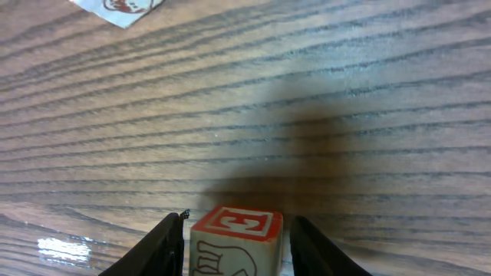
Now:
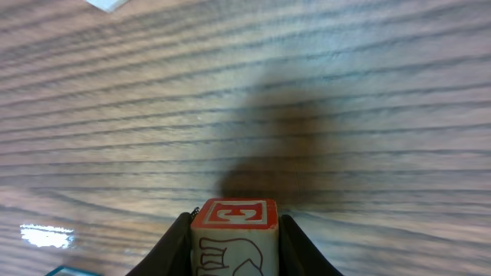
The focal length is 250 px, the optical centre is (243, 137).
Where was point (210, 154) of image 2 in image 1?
[228, 173]
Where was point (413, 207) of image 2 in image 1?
[458, 237]
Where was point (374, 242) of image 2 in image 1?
[412, 275]
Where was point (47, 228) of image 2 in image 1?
[62, 245]
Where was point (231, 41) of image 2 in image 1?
[249, 54]
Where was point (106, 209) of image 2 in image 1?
[120, 229]
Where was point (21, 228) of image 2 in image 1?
[38, 245]
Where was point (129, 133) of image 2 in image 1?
[144, 151]
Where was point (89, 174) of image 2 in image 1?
[104, 192]
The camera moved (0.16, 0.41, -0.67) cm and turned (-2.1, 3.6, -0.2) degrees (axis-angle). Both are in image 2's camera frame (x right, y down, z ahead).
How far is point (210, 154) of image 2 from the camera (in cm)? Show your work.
In image 1: (228, 173)
Lens distortion: small
With the camera's turn undone = (228, 173) rotated by (2.1, -3.6, 0.2) degrees = (212, 164)
Shift in y = 164 - 154 = 10 px
Pixels from centre = 164 - 137 = 27 px
Depth = (focal length * move down - pixels from centre * move ahead) / shift = (250 * 0.41 - 27 * (-0.67)) / 10 = (102.5 - (-18.09)) / 10 = 120.59 / 10 = 12.1 cm
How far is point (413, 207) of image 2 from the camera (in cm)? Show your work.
In image 1: (458, 237)
Lens distortion: small
With the camera's turn undone = (458, 237) rotated by (2.1, -3.6, 0.2) degrees = (429, 223)
Shift in x = 429 - 413 = 16 px
Pixels from centre = 429 - 243 = 186 px
Depth = (focal length * move right - pixels from centre * move ahead) / shift = (250 * 0.16 - 186 * (-0.67)) / 16 = (40 - (-124.62)) / 16 = 164.62 / 16 = 10.3 cm
